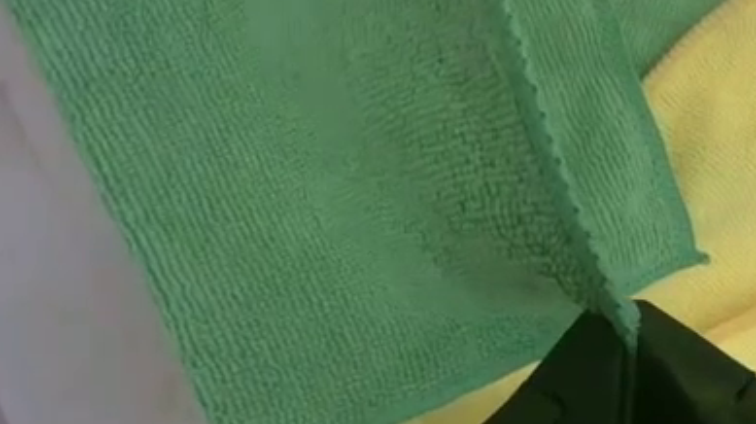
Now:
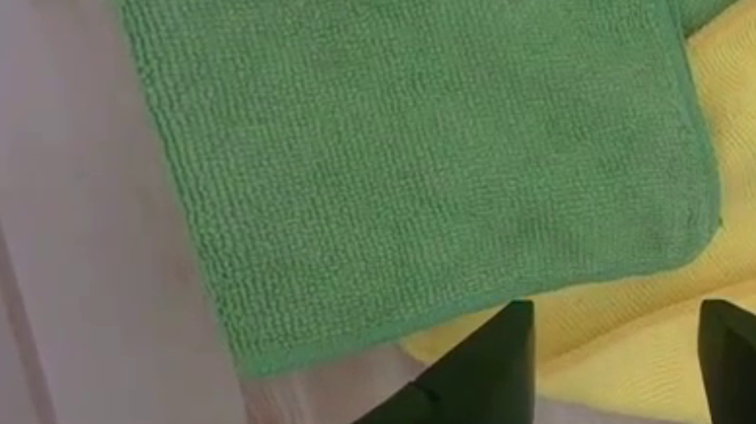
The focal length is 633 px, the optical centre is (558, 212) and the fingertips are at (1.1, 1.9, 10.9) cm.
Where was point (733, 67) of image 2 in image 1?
[696, 98]
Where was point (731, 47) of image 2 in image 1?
[691, 79]
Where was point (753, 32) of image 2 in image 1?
[711, 59]
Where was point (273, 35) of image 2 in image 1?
[235, 131]
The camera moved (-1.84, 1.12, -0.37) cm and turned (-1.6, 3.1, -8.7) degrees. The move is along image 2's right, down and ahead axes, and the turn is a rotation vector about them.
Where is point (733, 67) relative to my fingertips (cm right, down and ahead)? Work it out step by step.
Same point in image 1: (696, 98)
Lens distortion: small
Without the rotation = (696, 98) rotated by (1.6, -3.1, 8.7) degrees = (678, 101)
Disparity in x = 678 − 733 = -55 px
Pixels from centre = 678 − 558 = 120 px
Depth = (focal length × move right − pixels from centre × move ahead) ÷ disparity = (633 × (-1.84) − 120 × (-0.37)) ÷ (-55) = (-1164.72 − (-44.4)) ÷ (-55) = -1120.32 ÷ (-55) = 20.4 cm
Right of the camera = (x − centre x) × depth ÷ focal length = (733 − 558) × 20.4 ÷ 633 = 5.6 cm
Down from the camera = (y − centre y) × depth ÷ focal length = (67 − 212) × 20.4 ÷ 633 = -4.7 cm
Offset = (right, down, depth) − fingertips = (5.6, -4.7, 20.4) − (1.1, 1.9, 10.9) = (4.5, -6.6, 9.5) cm
Between the fingers? no
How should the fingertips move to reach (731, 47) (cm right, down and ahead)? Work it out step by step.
Same point in image 1: (691, 79)
Lens distortion: small
Without the rotation = (691, 79) rotated by (1.6, -3.1, 8.7) degrees = (676, 81)
Disparity in x = 676 − 731 = -55 px
Pixels from centre = 676 − 558 = 118 px
Depth = (focal length × move right − pixels from centre × move ahead) ÷ disparity = (633 × (-1.84) − 118 × (-0.37)) ÷ (-55) = (-1164.72 − (-43.66)) ÷ (-55) = -1121.06 ÷ (-55) = 20.4 cm
Right of the camera = (x − centre x) × depth ÷ focal length = (731 − 558) × 20.4 ÷ 633 = 5.6 cm
Down from the camera = (y − centre y) × depth ÷ focal length = (47 − 212) × 20.4 ÷ 633 = -5.3 cm
Offset = (right, down, depth) − fingertips = (5.6, -5.3, 20.4) − (1.1, 1.9, 10.9) = (4.5, -7.2, 9.5) cm
Between the fingers? no
